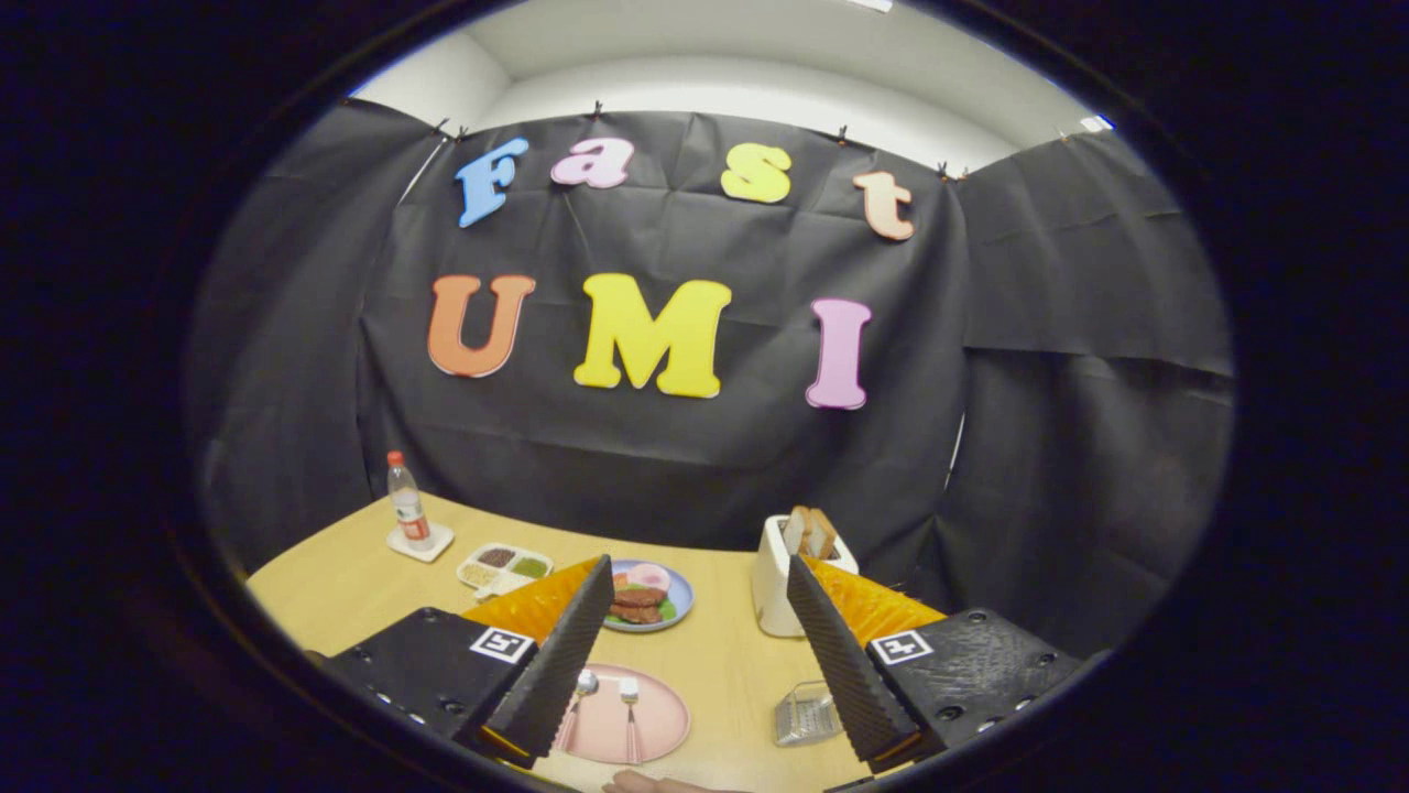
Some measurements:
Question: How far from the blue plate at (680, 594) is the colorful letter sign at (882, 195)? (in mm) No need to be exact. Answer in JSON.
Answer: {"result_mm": 1270}

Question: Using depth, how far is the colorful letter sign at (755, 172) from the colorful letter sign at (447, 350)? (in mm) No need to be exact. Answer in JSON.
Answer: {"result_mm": 998}

